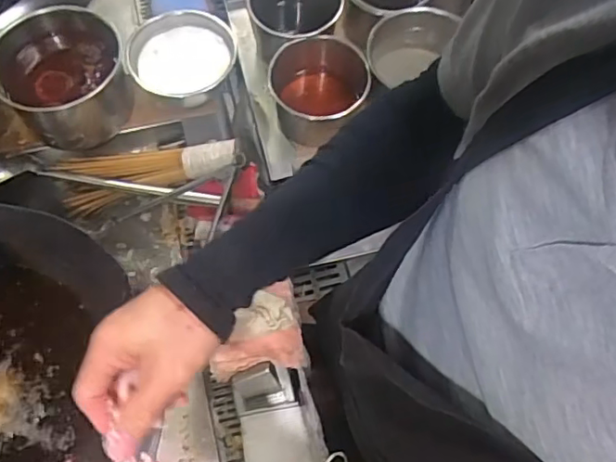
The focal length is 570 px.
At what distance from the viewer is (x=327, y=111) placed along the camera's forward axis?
3.243 ft

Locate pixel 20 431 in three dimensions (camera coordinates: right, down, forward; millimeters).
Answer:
(-353, 247, 681)

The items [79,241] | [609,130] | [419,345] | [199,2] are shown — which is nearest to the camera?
[609,130]

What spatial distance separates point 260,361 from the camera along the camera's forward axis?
2.427 ft

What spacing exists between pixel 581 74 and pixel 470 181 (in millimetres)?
88

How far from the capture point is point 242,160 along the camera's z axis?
769 mm

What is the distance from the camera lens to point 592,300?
10.59 inches

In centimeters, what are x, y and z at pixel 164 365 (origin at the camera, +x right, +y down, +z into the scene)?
(-9.6, 9.1, 37.8)

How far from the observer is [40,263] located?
0.724 m

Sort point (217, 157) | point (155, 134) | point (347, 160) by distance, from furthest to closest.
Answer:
point (155, 134), point (217, 157), point (347, 160)

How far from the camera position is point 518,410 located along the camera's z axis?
0.310 metres

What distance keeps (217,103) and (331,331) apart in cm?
67.4

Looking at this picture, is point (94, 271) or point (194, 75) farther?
point (194, 75)

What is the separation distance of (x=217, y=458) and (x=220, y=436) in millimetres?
29

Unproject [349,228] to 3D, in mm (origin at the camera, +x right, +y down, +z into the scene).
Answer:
(33, -2, 459)

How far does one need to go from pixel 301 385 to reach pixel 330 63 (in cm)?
49.9

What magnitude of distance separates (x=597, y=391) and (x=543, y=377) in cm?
3.0

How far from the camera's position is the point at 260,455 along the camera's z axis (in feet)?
2.294

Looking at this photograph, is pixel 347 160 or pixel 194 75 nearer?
pixel 347 160

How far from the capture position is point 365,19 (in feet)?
3.299

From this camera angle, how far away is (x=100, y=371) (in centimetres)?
39.1

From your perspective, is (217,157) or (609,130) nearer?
(609,130)

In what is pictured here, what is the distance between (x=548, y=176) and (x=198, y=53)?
2.336 feet
